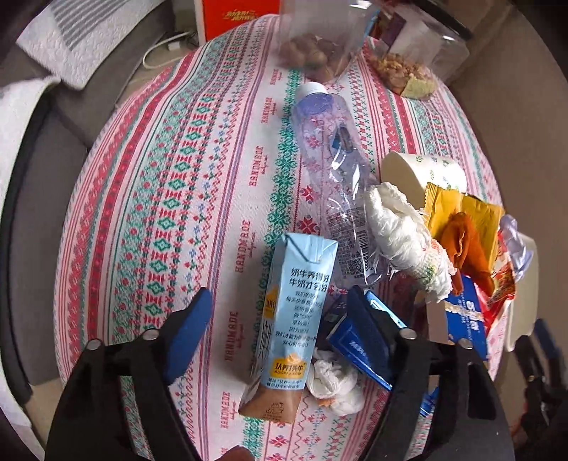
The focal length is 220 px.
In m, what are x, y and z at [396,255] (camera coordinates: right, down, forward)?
(0.067, 0.012, 0.113)

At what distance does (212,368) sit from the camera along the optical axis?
0.476 ft

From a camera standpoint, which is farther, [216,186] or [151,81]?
[151,81]

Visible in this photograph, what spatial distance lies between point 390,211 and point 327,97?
0.384ft

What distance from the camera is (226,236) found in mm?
170

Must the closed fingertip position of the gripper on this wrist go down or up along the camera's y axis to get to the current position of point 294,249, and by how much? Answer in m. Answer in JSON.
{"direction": "up", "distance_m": 0.027}

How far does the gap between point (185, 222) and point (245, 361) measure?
122 millimetres

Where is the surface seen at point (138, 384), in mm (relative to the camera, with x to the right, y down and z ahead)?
(-42, 45, 43)

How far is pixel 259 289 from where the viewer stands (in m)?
0.164

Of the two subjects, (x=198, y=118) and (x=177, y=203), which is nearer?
(x=177, y=203)

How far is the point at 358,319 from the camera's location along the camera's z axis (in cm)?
9.7

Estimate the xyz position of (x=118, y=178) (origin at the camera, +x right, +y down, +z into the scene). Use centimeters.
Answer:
(-16.0, -5.5, 16.7)

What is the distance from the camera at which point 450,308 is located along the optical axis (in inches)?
4.52

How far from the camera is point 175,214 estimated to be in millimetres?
168

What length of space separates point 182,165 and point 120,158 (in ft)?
0.257

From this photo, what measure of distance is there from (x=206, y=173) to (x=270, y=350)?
0.149 meters

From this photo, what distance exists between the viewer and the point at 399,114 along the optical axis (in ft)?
0.745

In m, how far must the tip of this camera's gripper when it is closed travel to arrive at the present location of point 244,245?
0.054

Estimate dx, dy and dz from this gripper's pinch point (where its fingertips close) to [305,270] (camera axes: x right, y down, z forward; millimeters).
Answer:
(14, -16, -15)

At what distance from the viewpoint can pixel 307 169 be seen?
186 mm

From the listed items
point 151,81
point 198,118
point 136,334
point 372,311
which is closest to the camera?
point 372,311

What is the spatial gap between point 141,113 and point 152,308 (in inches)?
8.38

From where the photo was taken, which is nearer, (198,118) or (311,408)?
(311,408)

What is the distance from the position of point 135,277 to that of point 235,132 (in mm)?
161

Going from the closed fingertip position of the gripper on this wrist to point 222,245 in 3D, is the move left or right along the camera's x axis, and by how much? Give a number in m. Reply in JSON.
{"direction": "left", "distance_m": 0.045}

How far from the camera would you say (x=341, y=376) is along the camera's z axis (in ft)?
0.385

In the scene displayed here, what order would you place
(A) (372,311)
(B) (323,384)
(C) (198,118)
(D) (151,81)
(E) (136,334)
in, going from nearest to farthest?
(A) (372,311)
(B) (323,384)
(E) (136,334)
(C) (198,118)
(D) (151,81)
